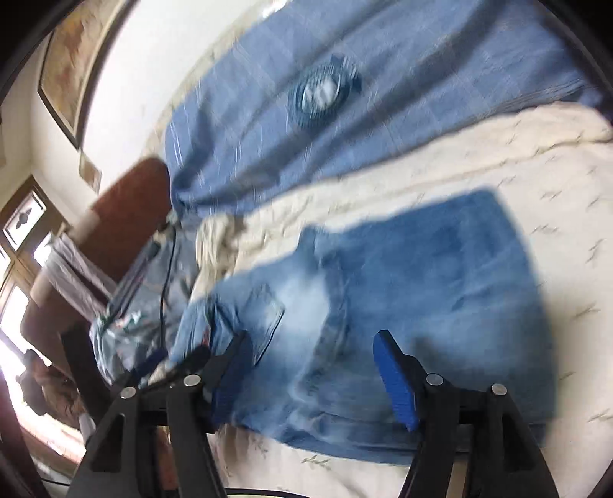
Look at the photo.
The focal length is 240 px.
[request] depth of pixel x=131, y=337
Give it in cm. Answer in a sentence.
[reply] Pixel x=131, y=337 appears at a camera distance of 37.3 cm.
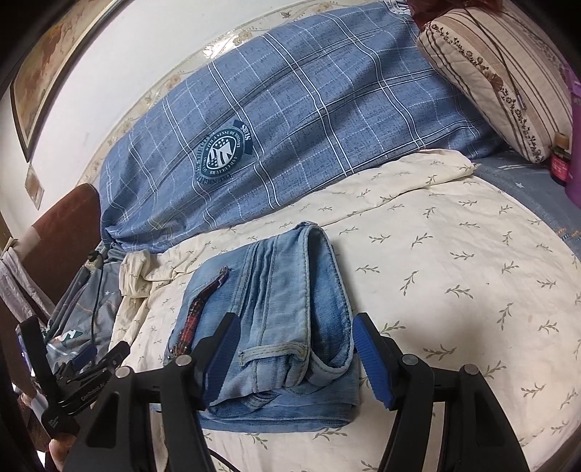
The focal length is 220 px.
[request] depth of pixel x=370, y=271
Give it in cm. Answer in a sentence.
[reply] Pixel x=370, y=271 appears at a camera distance of 23.1 cm.
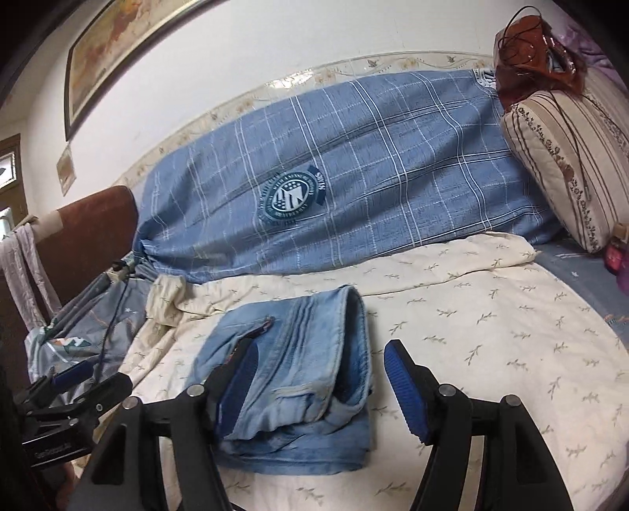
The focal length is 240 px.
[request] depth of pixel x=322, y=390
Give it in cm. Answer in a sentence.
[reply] Pixel x=322, y=390 appears at a camera distance of 15.9 cm.
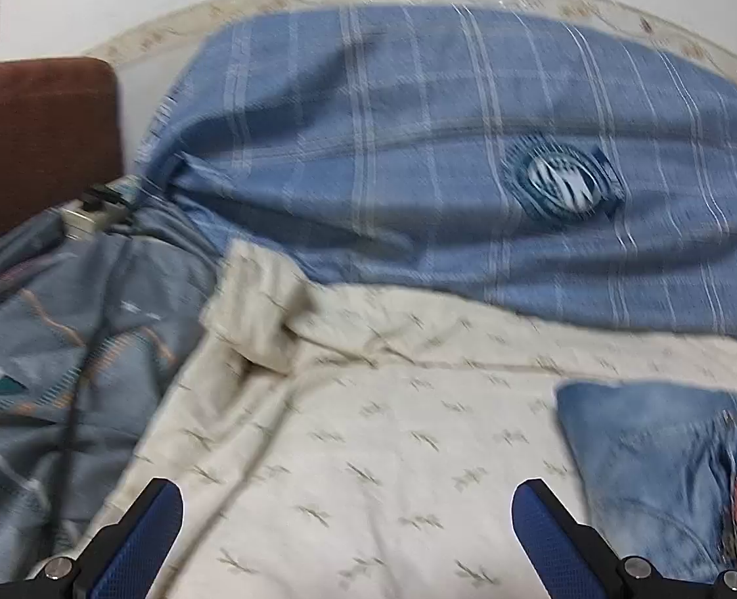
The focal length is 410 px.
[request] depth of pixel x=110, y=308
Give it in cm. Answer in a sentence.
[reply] Pixel x=110, y=308 appears at a camera distance of 31.8 cm.
